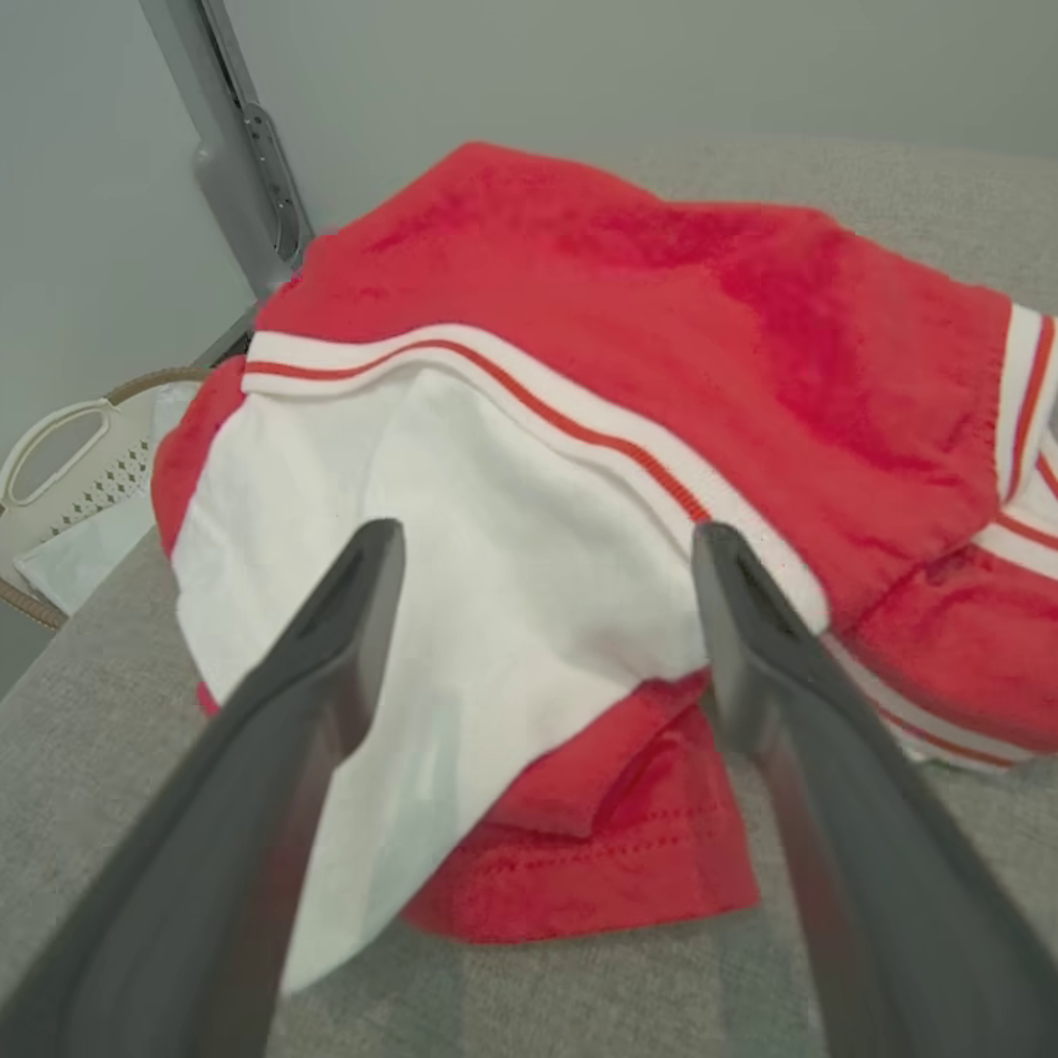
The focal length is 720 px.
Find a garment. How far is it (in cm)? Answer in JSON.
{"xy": [761, 369], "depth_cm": 15.9}
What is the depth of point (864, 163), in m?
0.309
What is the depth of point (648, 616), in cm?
12.4
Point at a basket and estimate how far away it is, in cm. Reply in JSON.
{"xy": [56, 470], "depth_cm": 58.8}
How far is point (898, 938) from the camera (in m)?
0.056
